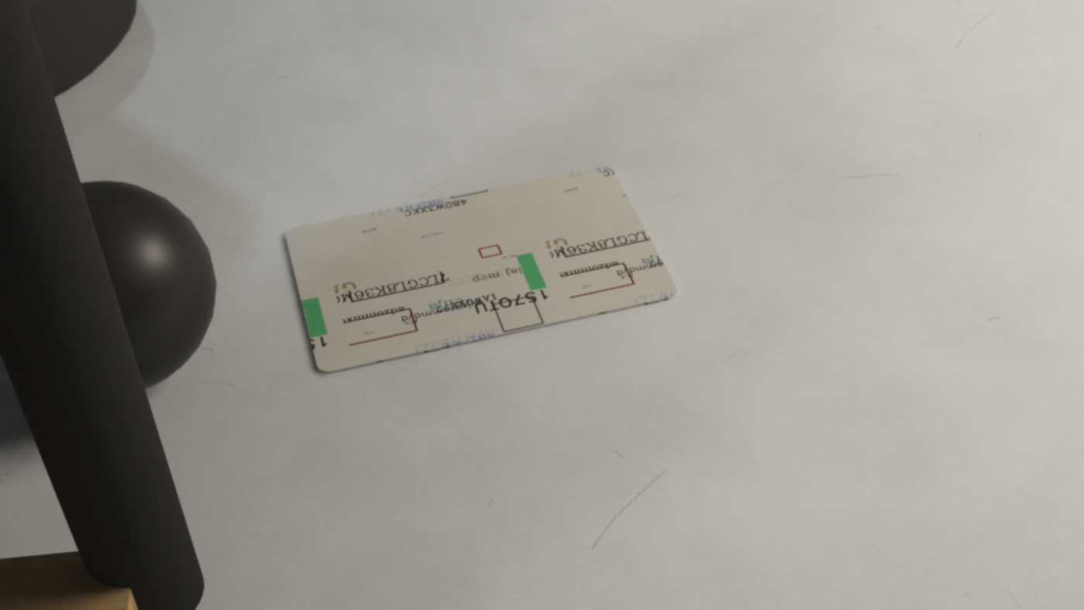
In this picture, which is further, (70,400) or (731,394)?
(731,394)

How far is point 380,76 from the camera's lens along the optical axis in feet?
1.36

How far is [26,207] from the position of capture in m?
0.21

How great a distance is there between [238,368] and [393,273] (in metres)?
0.04

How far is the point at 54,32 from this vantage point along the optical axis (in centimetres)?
39.8

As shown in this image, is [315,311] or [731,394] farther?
[315,311]

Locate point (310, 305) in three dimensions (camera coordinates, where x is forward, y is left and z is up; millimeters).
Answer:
(341, 55, 0)

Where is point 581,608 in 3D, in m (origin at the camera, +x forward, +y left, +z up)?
(0.275, -0.008, -0.058)

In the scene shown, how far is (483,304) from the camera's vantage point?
1.111 feet

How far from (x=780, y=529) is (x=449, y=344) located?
0.09 meters

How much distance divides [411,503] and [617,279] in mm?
81

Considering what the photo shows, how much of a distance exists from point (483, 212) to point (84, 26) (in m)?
0.13

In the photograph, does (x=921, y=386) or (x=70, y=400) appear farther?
(x=921, y=386)

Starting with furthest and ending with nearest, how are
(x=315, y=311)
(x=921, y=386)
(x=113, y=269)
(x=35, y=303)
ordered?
(x=315, y=311) → (x=921, y=386) → (x=113, y=269) → (x=35, y=303)

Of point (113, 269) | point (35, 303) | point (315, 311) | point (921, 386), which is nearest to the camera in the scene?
point (35, 303)

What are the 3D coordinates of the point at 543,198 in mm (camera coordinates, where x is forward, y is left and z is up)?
(368, 0, 27)

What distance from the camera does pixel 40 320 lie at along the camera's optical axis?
0.719 feet

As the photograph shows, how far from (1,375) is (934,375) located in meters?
0.21

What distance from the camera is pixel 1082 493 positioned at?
0.956 ft

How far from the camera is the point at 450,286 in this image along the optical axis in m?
0.34

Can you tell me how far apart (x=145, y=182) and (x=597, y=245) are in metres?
0.12

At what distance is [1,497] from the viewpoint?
0.985ft

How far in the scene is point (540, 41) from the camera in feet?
1.40
